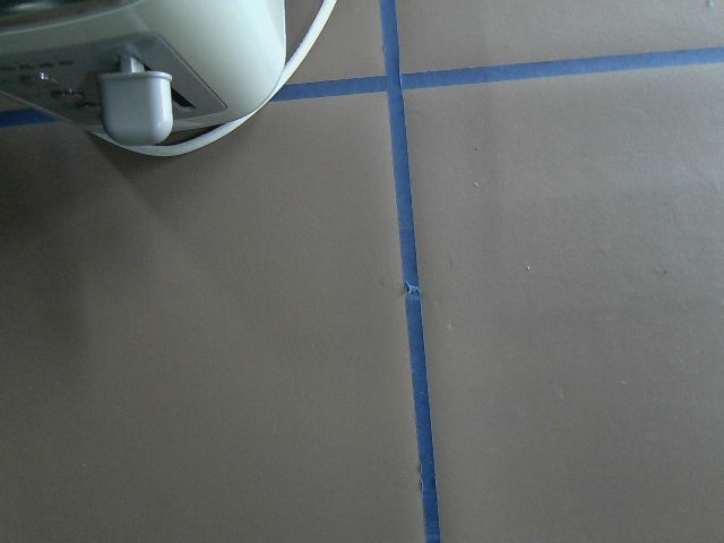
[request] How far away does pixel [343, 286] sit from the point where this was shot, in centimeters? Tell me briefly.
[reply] About 33.3 cm from the camera.
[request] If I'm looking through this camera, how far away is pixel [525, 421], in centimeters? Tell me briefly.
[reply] Depth: 33.6 cm.
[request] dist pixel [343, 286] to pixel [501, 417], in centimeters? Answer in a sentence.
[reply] My estimate is 13.1 cm.
